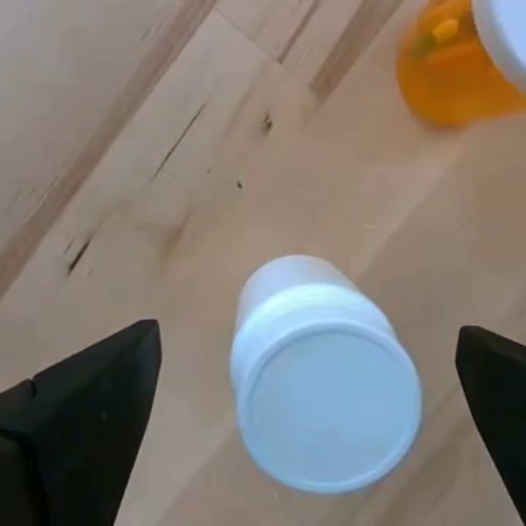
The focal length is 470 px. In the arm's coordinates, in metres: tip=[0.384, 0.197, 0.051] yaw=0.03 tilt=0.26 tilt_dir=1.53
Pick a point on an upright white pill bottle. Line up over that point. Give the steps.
Upright white pill bottle: at (325, 376)
Where the gripper would land: (317, 348)
Error right in the image ≈ -0.002 m
Error up in the image ≈ 0.001 m
Image right, in the arm's axes = (cos(yaw), sin(yaw)) = (cos(0.03), sin(0.03)) = (1.000, 0.030)
Image up, in the arm's axes = (-sin(yaw), cos(yaw)) = (-0.030, 1.000)
Move = error right × image right + error up × image up = -0.002 × (1.000, 0.030) + 0.001 × (-0.030, 1.000) = (-0.002, 0.001) m
Goal = tip + move = (0.384, 0.197) + (-0.002, 0.001) = (0.382, 0.198) m
Distance to move = √((-0.002)² + 0.001²) = 0.002 m
Lined up before moving (within 0.02 m)? 0.002 < 0.02, so yes
